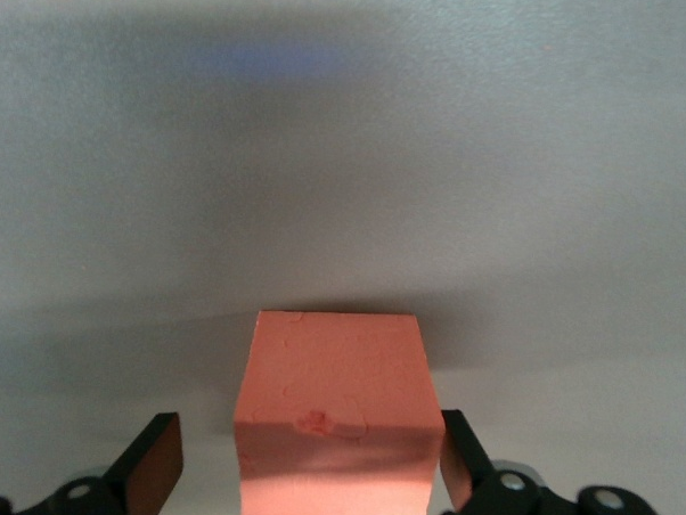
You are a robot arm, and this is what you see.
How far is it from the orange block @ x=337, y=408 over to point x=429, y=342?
about 6.6 cm

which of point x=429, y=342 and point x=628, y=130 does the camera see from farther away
point x=429, y=342

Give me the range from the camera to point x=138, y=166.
about 15.2 cm

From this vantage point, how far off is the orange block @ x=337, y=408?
about 13.0 cm

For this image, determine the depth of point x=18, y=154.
about 15.0 cm

